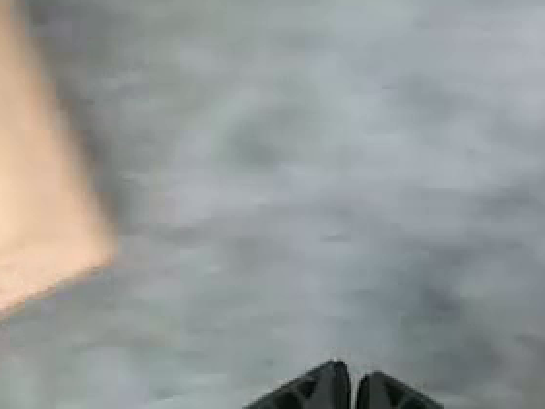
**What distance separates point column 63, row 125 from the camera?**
Around 6.9 inches.

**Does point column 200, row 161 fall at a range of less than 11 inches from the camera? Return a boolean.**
True

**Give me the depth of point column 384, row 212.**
Around 6.6 inches.

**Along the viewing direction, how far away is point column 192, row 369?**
Around 6.6 inches.

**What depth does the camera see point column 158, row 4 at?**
Around 6.9 inches.

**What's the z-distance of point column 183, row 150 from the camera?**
Around 6.8 inches.

